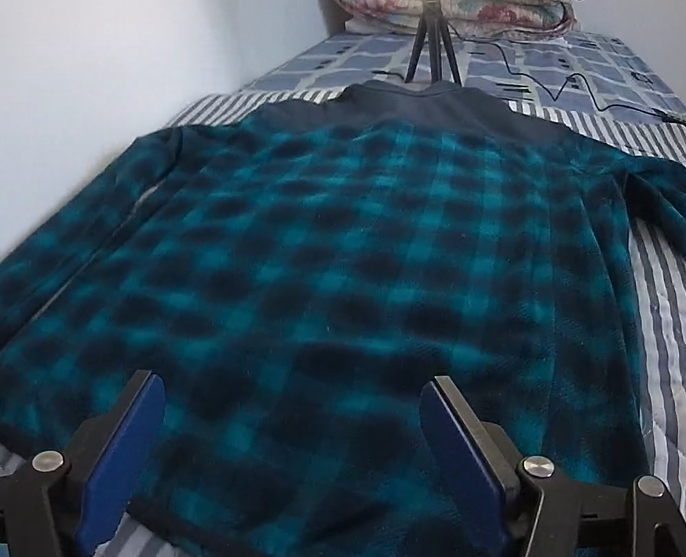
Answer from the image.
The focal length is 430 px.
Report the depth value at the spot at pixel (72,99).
49.1 cm
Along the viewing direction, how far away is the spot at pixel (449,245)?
35.4 cm
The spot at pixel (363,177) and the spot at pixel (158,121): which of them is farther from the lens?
the spot at pixel (158,121)
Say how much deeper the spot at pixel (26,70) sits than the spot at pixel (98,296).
5.9 cm
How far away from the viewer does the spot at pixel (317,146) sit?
51.6 cm
